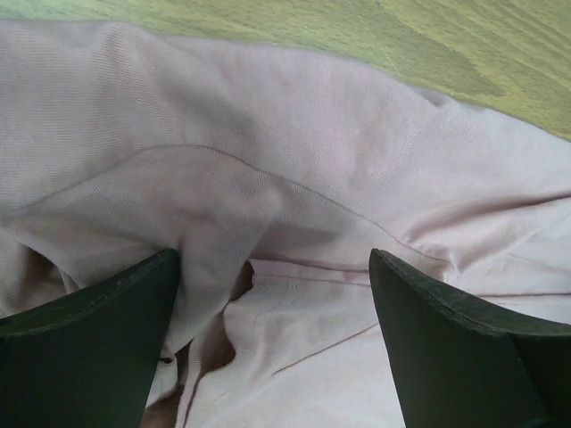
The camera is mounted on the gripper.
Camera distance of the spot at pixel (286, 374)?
Around 20.0 cm.
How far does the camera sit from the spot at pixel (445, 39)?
The depth is 16.9 cm.
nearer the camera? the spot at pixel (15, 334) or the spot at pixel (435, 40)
That would be the spot at pixel (15, 334).
